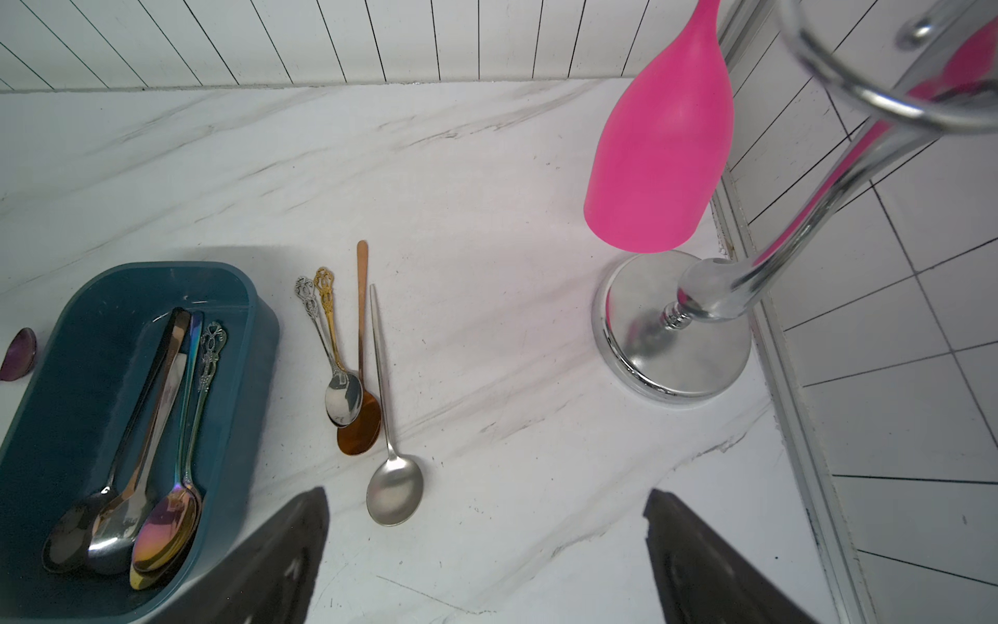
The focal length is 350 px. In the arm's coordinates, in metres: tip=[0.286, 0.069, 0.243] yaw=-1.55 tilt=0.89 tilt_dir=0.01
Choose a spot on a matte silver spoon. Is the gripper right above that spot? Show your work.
Matte silver spoon: at (393, 488)
Going straight down, the gripper lands at: (483, 492)
Gap right in the picture ≈ -0.076 m
Gap up in the picture ≈ 0.002 m
Picture right, in the arm's axes = (cos(yaw), sin(yaw)) = (cos(-1.55), sin(-1.55)) = (0.021, -1.000)
Picture up, in the arm's axes = (-sin(yaw), cos(yaw)) = (1.000, 0.021)
Move = gap right * picture right + gap up * picture up = -0.076 * (0.021, -1.000) + 0.002 * (1.000, 0.021) = (0.000, 0.076) m
Goal = tip + move = (0.286, 0.069) + (0.000, 0.076) = (0.286, 0.145) m
Length of the move = sqrt(0.000^2 + 0.076^2) = 0.076 m
Lined up (within 0.02 m)? 0.076 >= 0.02, so no
